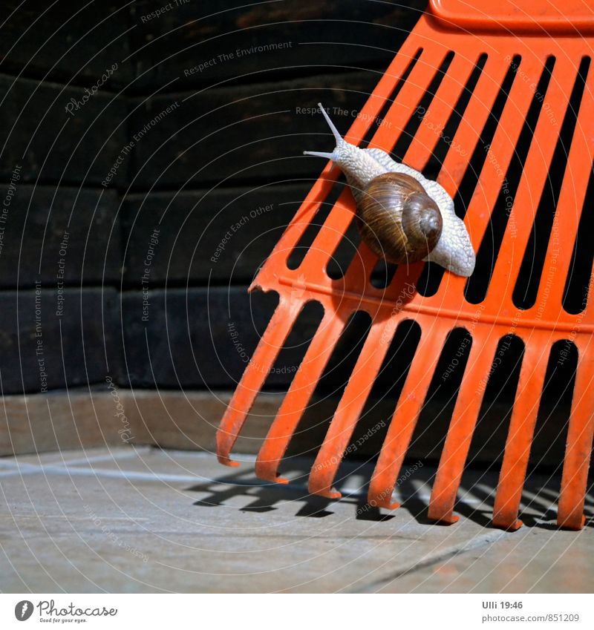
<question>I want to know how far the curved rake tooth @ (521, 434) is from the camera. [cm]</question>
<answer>53.3 centimetres</answer>
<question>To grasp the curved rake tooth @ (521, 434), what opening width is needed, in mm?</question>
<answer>11 millimetres</answer>
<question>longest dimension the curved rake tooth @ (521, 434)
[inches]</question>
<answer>3.3 inches</answer>
